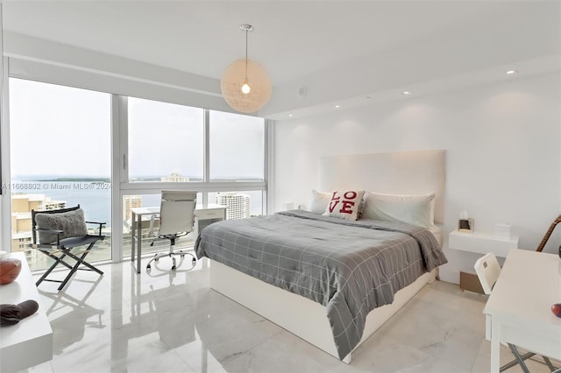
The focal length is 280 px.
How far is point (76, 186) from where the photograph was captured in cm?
379

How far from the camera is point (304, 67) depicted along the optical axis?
3980 mm

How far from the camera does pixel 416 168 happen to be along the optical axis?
3639 mm

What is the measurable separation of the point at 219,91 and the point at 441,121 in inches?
128

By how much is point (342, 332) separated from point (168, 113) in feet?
13.5

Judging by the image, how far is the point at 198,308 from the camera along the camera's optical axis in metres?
2.66

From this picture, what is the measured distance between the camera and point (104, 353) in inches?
77.7

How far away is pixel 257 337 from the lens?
2.18 meters

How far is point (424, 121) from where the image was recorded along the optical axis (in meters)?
3.61

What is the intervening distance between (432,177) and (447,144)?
16.6 inches

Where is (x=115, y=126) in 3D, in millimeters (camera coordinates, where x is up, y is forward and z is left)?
(853, 4012, 2347)

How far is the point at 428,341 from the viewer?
7.02 feet

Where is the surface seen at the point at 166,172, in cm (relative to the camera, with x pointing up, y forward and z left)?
(23, 451, 181)

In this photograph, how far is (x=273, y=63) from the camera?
12.5 ft

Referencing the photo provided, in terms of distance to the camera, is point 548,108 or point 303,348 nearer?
point 303,348

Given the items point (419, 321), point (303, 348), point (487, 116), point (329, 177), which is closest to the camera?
point (303, 348)

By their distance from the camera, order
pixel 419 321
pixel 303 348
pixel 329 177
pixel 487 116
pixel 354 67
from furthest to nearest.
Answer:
pixel 329 177, pixel 354 67, pixel 487 116, pixel 419 321, pixel 303 348

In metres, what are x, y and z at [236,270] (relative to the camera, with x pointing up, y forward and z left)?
(-0.83, 2.77, 0.43)

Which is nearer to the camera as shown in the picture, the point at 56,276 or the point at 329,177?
the point at 56,276

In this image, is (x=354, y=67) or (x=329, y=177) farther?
(x=329, y=177)

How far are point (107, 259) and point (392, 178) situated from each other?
416cm

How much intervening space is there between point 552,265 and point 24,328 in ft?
8.85

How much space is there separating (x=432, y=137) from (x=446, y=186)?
0.64 metres
